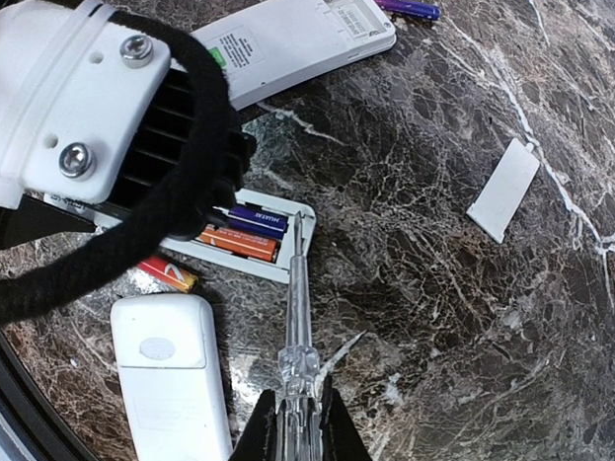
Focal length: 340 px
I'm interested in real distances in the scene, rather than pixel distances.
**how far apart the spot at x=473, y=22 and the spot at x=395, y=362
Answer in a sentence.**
It's about 220 mm.

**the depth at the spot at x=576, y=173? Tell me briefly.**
Around 173 mm.

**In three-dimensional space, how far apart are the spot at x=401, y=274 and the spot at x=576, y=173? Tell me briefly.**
Just about 144 mm.

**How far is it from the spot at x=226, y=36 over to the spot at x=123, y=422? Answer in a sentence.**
They're about 227 mm apart.

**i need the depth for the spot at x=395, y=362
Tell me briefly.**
162 mm or so.

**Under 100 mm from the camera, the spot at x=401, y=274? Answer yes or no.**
No

